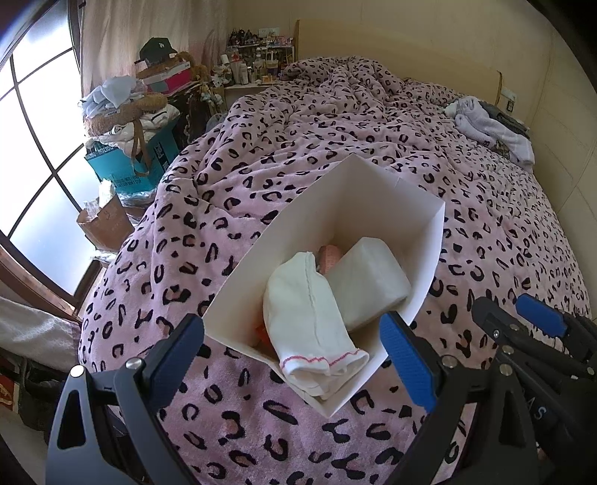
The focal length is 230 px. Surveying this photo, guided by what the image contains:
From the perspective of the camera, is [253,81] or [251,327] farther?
[253,81]

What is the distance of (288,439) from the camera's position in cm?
21.6

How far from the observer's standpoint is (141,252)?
1.303 feet

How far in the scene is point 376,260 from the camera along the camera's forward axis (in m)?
0.182

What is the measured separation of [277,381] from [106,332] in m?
0.323

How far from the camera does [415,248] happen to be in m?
0.211

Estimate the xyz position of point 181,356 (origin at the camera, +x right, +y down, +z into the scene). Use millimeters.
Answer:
(-49, 46, 84)

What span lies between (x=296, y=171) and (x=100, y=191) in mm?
964

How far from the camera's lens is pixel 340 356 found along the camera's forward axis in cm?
15.0

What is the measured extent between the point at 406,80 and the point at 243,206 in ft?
5.159

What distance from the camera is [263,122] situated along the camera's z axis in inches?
24.86

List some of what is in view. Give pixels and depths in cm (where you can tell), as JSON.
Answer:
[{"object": "black cap", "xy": [157, 50]}, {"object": "white box", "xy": [377, 202], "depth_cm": 21.9}, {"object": "white wrapped packet", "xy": [368, 284], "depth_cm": 17.9}, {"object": "pink stitched cuff", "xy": [310, 328], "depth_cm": 16.4}, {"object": "teal bag", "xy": [131, 164], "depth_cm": 73.3}]

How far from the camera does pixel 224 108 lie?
1350 millimetres

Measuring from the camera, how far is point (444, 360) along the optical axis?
2.60 inches

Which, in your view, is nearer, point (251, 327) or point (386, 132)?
point (251, 327)

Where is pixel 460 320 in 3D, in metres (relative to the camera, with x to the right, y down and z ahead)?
(0.283, 0.118, 0.297)

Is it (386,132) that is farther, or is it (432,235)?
(386,132)

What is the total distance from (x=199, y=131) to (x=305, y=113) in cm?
80.6
